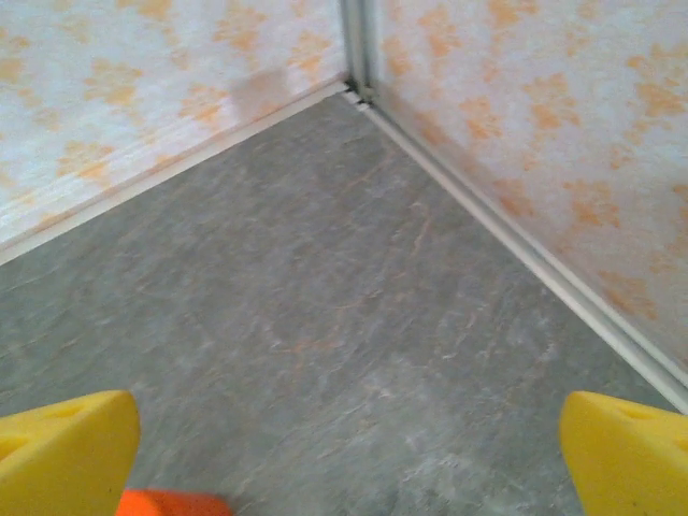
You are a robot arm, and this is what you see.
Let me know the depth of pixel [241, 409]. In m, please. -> 0.336
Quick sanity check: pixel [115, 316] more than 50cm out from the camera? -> nope
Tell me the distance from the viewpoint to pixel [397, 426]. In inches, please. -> 12.5
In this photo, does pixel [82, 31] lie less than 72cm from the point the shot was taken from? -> yep
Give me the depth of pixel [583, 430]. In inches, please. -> 3.4
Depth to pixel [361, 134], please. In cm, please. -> 48.6
